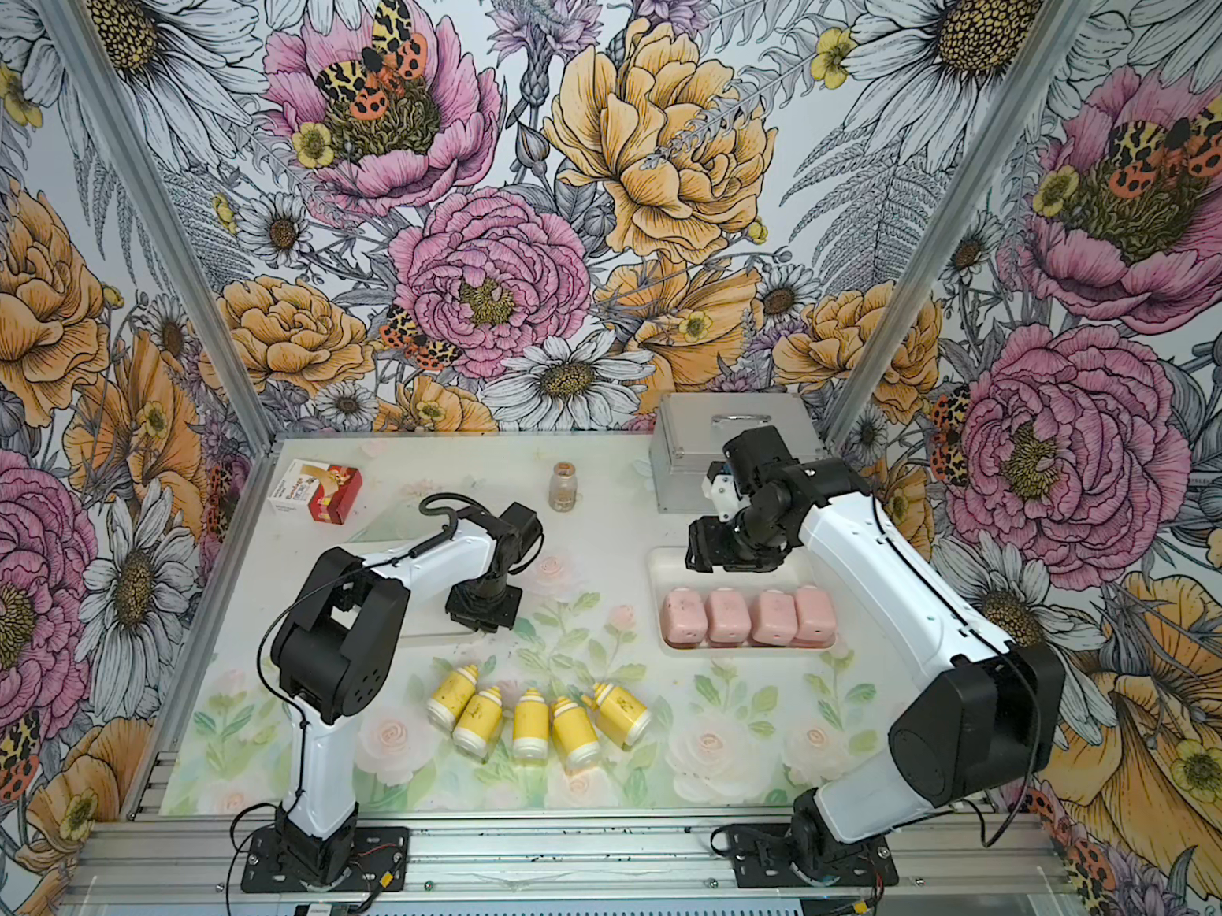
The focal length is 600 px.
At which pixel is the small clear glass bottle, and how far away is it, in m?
(563, 478), 1.055 m
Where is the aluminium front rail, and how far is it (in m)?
(564, 856), 0.773 m
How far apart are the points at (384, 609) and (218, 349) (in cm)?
78.1
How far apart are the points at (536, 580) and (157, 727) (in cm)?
62.6
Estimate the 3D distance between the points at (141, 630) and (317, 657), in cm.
52.8
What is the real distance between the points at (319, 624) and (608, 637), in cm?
53.8
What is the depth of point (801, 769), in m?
0.825
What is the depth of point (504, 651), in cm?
94.0
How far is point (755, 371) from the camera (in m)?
1.164
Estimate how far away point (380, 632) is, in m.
0.517
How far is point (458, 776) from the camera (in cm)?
82.2
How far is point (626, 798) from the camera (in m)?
0.806
